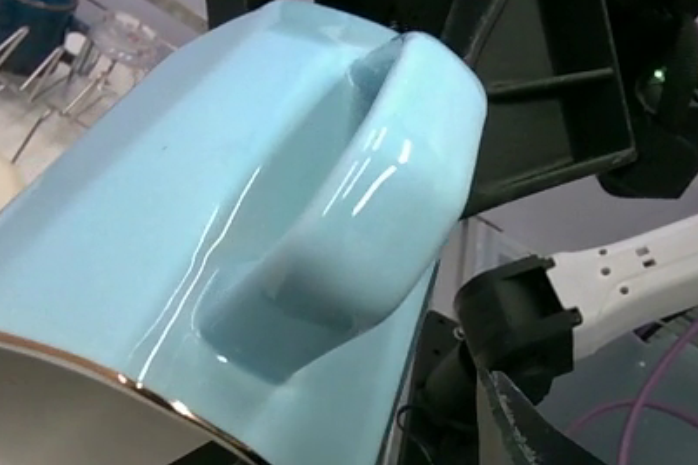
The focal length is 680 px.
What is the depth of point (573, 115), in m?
0.18
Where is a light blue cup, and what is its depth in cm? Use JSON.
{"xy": [209, 276], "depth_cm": 9.9}
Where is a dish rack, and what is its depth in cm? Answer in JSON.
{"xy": [25, 117], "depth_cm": 51.2}
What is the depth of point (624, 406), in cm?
71.2
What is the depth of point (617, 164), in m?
0.18
